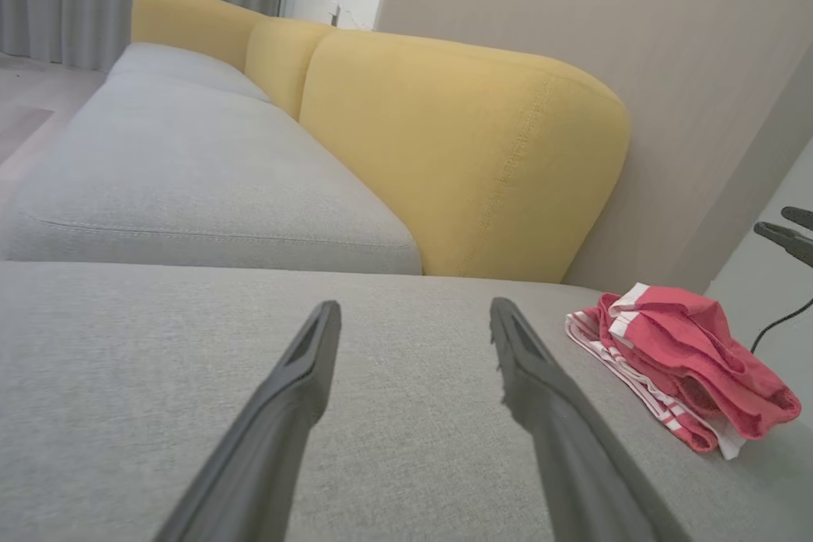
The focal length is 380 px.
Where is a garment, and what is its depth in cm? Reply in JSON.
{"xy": [691, 355], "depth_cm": 31.4}
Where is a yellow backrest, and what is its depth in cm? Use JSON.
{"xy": [458, 153], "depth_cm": 65.4}
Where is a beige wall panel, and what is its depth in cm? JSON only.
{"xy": [691, 99], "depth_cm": 63.6}
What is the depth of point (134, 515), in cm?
14.8
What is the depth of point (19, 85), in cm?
184.1
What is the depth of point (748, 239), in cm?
76.9
